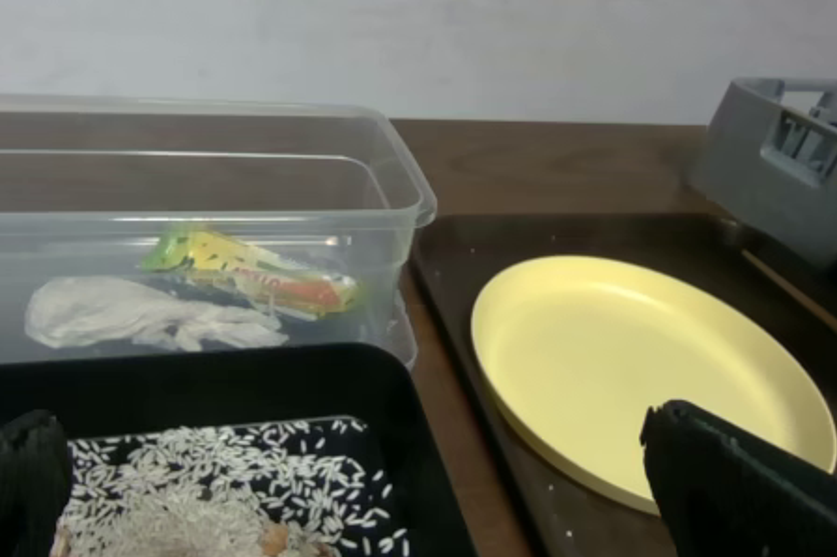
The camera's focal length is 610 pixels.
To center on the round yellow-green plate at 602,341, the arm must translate right.
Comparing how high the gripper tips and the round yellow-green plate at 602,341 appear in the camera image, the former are lower.
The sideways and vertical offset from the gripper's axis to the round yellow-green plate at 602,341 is 149 millimetres to the right and 149 millimetres down.
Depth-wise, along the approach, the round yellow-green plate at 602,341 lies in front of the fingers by 223 millimetres.
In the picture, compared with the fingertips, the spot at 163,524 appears lower.
